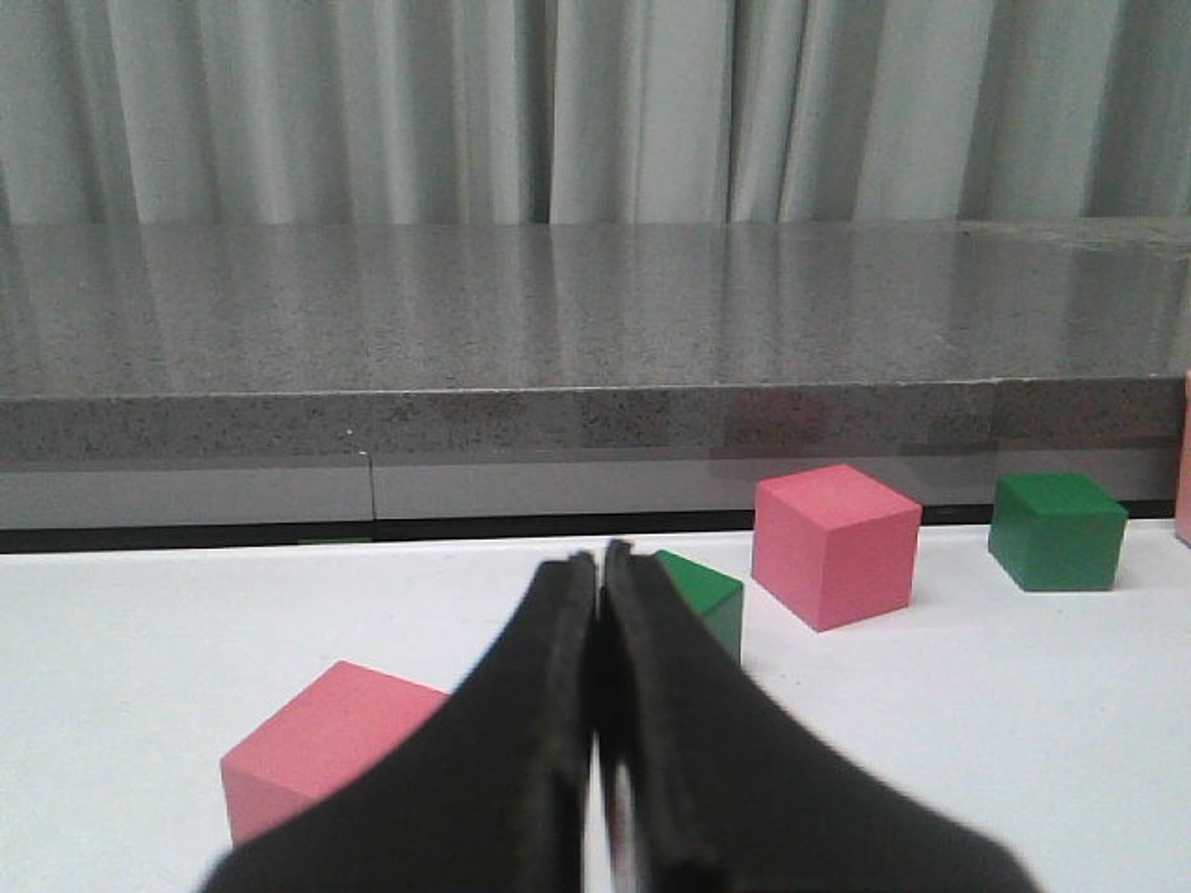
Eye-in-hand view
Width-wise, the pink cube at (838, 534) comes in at 3.3 in.
